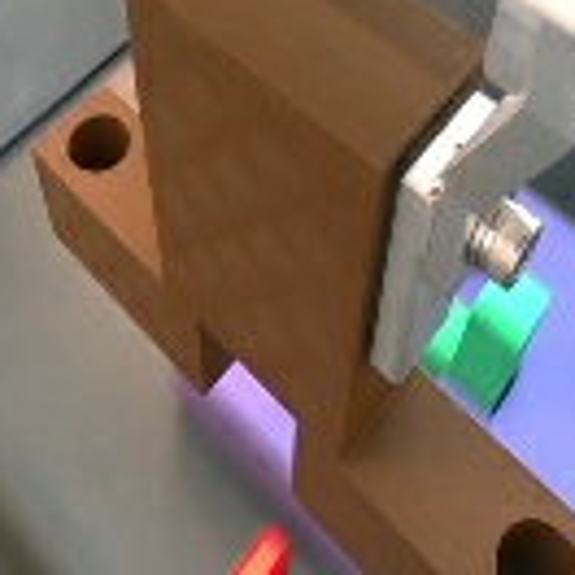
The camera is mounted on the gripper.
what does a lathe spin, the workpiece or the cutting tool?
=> The workpiece.
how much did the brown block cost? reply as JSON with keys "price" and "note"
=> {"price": null, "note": "can't tell the cost from a photo"}
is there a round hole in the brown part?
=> Yes, there's a round hole in its flat base.
how far away is the spot at (289, 180) from the camera in this shot
[mm]
=> 119 millimeters
What is the true 3D distance from the spot at pixel (385, 198) to the spot at (289, 180)? [mm]
=> 19 millimeters
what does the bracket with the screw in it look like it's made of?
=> It looks like bare silvery metal, maybe aluminum.
